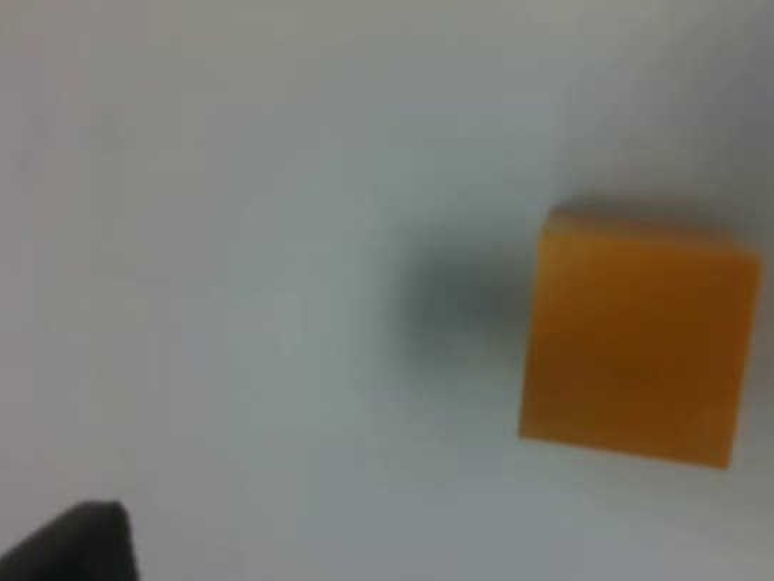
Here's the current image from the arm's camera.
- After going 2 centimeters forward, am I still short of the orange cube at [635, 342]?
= Yes
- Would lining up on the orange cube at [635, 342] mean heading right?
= Yes
